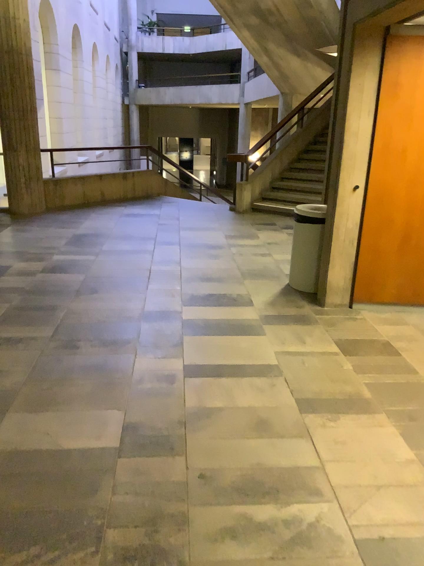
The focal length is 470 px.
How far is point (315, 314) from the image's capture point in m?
3.76

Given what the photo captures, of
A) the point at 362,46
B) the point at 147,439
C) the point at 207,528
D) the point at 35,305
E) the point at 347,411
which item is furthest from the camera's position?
the point at 35,305

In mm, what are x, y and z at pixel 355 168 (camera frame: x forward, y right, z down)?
(3537, 1085, -816)

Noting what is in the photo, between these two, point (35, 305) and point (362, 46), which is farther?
point (35, 305)

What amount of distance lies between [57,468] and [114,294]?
2125 millimetres

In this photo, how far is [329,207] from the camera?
3883mm

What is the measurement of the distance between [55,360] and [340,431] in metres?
1.73

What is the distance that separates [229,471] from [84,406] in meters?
0.87

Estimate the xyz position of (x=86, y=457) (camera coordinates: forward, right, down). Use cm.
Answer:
(207, -55, 80)

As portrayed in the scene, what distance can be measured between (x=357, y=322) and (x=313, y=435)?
5.04ft

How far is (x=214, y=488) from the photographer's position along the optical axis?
1.93 m

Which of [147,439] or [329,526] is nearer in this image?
[329,526]

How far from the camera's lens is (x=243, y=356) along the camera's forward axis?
120 inches

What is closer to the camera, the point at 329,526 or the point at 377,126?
the point at 329,526

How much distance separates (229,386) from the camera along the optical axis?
2678 mm

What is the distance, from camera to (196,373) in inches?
110

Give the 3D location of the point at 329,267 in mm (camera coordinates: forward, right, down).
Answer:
(3873, 970, -76)

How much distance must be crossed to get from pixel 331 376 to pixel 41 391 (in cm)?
167

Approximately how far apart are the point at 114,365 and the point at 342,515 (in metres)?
1.57

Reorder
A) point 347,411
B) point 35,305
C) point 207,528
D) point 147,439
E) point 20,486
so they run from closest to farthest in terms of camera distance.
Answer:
point 207,528, point 20,486, point 147,439, point 347,411, point 35,305

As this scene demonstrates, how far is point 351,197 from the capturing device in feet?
11.9

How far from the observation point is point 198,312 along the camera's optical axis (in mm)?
3701

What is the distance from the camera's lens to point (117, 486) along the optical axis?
75.5 inches
